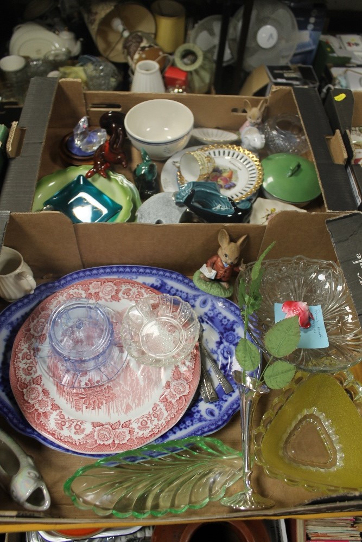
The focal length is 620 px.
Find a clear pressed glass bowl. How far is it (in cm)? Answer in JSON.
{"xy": [160, 330], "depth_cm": 93.2}
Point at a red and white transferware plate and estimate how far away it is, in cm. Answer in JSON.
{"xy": [109, 400], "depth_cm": 87.7}
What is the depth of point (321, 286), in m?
0.980
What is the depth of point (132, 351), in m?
0.908
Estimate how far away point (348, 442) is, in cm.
84.5
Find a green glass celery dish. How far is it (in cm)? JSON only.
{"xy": [157, 479], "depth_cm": 79.1}
